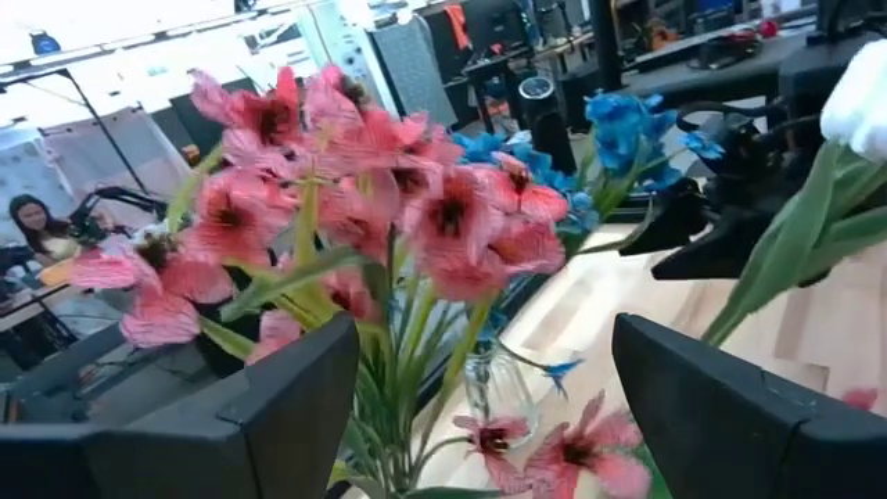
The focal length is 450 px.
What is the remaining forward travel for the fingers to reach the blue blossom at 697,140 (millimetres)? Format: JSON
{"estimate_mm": 251}
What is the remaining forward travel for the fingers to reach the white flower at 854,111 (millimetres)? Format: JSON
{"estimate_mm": 107}
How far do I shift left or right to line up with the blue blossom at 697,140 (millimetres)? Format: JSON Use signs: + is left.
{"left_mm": -178}
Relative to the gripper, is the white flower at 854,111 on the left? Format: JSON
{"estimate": false}
